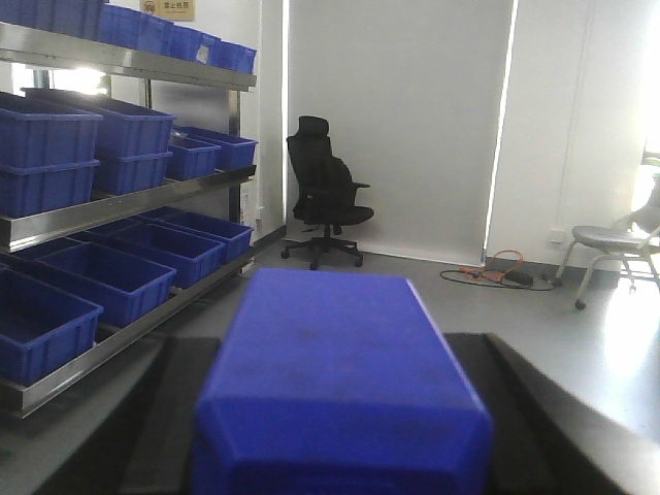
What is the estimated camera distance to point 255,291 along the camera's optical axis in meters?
0.103

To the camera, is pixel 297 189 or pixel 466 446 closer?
pixel 466 446

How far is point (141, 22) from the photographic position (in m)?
1.875

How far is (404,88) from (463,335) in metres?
3.999

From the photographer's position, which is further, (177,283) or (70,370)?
(177,283)

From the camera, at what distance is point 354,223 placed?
374.6 centimetres

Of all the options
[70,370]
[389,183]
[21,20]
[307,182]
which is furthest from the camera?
[389,183]

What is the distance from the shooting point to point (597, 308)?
319.5cm

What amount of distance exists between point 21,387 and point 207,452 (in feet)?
5.983

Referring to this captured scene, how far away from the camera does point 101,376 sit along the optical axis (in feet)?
6.835

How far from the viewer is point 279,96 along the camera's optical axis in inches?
158.87

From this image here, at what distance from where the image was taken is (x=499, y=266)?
3893 mm

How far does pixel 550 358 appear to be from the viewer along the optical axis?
2.497m

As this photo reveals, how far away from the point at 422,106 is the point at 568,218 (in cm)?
135.5

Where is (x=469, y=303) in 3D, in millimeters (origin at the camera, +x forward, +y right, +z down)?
(3197, 890, 468)

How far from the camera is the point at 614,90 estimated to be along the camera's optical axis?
3.511m

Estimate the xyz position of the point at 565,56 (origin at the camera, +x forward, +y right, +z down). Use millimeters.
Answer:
(3563, 1658, -1214)

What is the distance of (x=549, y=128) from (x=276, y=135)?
2.041 metres

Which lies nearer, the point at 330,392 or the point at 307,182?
the point at 330,392

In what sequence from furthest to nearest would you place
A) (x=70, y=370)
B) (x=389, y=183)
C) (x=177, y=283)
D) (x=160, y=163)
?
(x=389, y=183), (x=177, y=283), (x=160, y=163), (x=70, y=370)

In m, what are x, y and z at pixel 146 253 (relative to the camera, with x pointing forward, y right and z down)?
(2.483, -0.886, 0.115)

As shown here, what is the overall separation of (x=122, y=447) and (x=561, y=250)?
4.080m

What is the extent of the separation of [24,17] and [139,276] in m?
1.196
